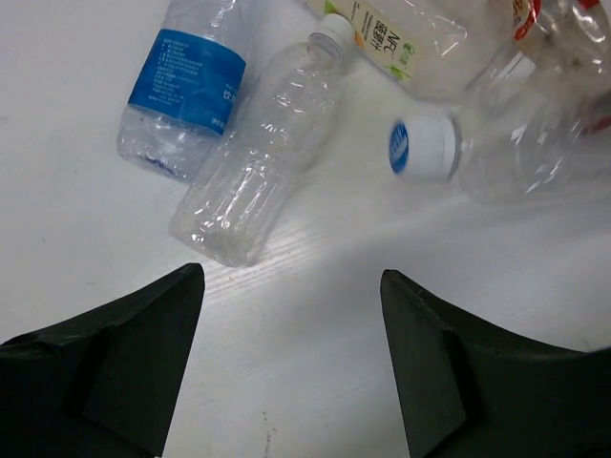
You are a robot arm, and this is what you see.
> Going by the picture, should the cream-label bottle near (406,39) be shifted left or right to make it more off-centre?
right
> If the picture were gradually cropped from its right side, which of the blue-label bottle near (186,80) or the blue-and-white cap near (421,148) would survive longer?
the blue-label bottle
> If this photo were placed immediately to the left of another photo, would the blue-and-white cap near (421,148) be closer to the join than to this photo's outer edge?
yes
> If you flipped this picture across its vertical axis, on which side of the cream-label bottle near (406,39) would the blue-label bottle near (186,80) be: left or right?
right
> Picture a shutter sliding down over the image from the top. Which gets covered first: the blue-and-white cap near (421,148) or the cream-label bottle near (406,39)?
the cream-label bottle
